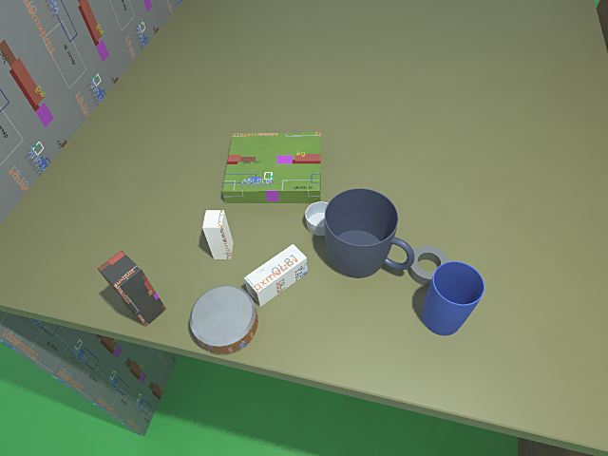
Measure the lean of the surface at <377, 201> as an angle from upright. 1 deg
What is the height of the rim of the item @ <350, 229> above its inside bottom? 8.6 centimetres
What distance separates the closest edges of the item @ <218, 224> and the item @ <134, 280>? 9.7 centimetres
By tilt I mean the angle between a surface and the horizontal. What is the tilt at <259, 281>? 0 deg
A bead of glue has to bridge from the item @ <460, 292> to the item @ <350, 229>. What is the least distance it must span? 3.8 centimetres
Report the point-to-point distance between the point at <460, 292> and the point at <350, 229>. 18.3 centimetres
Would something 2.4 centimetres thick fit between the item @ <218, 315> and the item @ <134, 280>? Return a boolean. true
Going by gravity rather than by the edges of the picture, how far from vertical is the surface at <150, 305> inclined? 0 deg
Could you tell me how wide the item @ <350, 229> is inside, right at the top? 9.3 centimetres
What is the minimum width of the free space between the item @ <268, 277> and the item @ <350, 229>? 3.2 centimetres
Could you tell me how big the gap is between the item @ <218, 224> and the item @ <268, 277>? 6.1 centimetres
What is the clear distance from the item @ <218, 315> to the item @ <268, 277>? 0.7 centimetres
